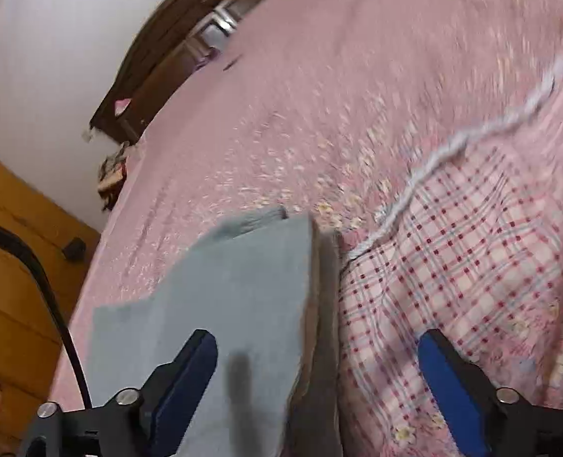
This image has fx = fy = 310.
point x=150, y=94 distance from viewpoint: 1.88m
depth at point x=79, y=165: 2.17m
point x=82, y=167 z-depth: 2.19m
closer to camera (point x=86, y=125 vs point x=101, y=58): point x=101, y=58
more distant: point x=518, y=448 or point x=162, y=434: point x=162, y=434
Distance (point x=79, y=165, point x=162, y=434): 2.75m
